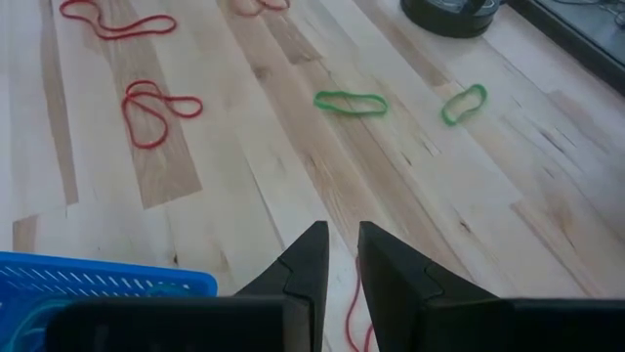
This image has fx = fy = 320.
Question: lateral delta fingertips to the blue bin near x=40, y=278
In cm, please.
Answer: left by 17.1 centimetres

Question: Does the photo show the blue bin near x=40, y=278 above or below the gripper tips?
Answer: below

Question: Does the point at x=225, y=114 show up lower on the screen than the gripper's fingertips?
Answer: no

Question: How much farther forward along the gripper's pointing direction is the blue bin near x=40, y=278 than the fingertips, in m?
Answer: roughly 0.056 metres

